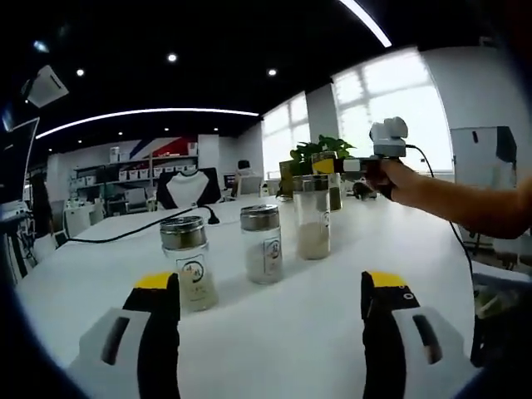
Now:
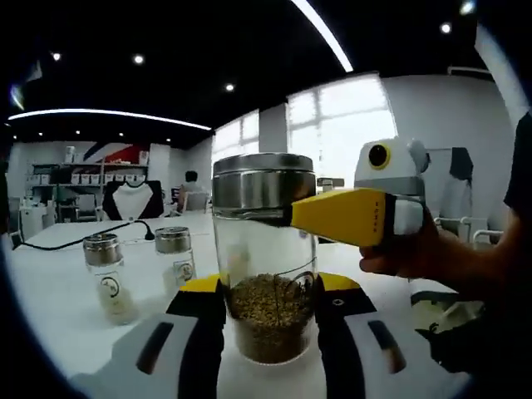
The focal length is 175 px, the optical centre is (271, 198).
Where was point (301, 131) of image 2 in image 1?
[350, 111]
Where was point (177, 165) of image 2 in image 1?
[227, 152]
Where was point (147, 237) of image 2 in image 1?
[210, 221]
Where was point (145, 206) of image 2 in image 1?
[202, 193]
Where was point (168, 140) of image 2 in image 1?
[215, 129]
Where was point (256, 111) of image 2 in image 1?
[302, 94]
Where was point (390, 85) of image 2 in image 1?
[430, 58]
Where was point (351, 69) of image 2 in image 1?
[389, 44]
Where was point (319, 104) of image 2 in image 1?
[365, 82]
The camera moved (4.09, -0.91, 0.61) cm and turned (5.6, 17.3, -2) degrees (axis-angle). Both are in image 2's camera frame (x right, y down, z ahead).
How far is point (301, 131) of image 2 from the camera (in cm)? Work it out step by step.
Same point in image 1: (350, 111)
Lens distortion: too large to triangulate
Depth ≈ 266.9 cm
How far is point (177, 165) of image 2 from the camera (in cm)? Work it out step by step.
Same point in image 1: (227, 152)
Lens distortion: too large to triangulate
Depth ≈ 490.0 cm
